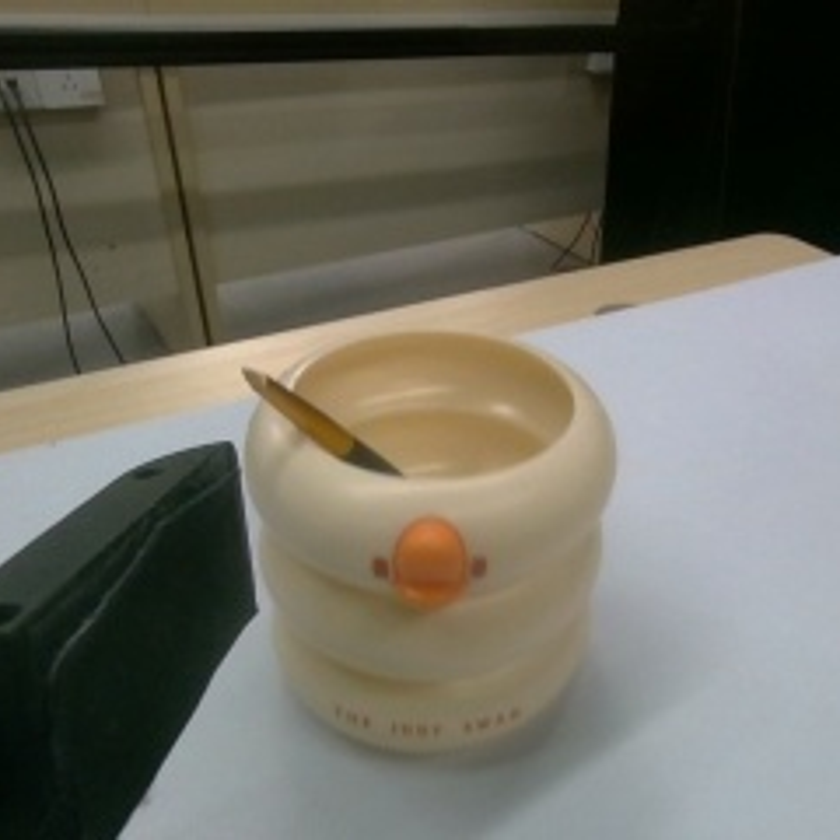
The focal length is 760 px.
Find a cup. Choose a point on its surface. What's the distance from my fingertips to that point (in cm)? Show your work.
Where the fingertips would meet: pixel (598, 464), depth ~ 11.2 cm
Cup: pixel (428, 565), depth ~ 17.2 cm
Forward = object depth - fingertip depth = 17.2 - 11.2 = 6.0 cm
Right of the fingertips ~ -3.3 cm
Down from the fingertips ~ 2.6 cm
Total distance = sqrt(forward**2 + right**2 + down**2) = sqrt(6.0**2 + (-3.3)**2 + 2.6**2) = 7.3 cm
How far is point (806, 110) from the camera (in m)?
1.289
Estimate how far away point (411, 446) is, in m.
0.259
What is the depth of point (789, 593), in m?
0.292
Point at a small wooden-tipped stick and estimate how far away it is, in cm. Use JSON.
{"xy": [320, 428], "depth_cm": 18.8}
